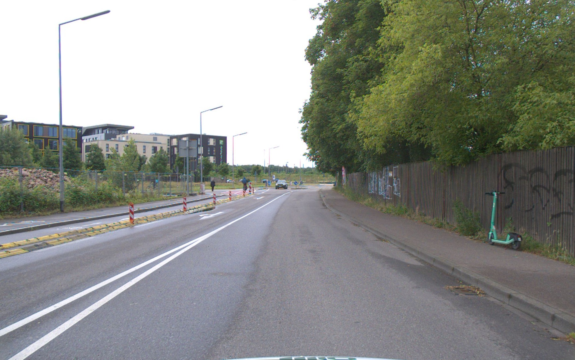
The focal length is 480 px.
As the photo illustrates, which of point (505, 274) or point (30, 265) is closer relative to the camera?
point (505, 274)

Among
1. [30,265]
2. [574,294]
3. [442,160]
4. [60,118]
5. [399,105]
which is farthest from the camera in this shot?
[60,118]

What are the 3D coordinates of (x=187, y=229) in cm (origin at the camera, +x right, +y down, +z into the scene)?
(-347, 163, 1595)

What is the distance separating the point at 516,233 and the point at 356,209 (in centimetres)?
1441

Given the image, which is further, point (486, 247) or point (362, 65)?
point (362, 65)

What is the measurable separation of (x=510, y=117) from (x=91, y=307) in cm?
954

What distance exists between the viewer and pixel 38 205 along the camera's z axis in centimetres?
2136

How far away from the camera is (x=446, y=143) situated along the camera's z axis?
1432 centimetres

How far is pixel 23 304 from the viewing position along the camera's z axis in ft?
19.5

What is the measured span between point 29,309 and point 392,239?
9.12m

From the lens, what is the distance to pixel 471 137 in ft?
44.0

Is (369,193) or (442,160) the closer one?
(442,160)

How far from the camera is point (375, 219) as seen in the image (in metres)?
18.6

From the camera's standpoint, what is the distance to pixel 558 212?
9.75m

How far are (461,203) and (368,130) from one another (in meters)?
3.53

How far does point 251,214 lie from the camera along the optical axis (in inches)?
908

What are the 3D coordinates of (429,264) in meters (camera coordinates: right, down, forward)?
(2.74, 1.65, 9.65)

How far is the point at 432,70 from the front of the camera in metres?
10.6

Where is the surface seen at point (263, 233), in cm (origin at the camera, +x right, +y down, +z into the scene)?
(-87, 165, 1493)

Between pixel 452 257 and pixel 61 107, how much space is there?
19443mm

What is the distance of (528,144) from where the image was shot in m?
11.4

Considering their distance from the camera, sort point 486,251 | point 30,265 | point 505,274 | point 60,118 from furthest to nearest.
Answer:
point 60,118 → point 486,251 → point 30,265 → point 505,274

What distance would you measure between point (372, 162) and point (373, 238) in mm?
11999
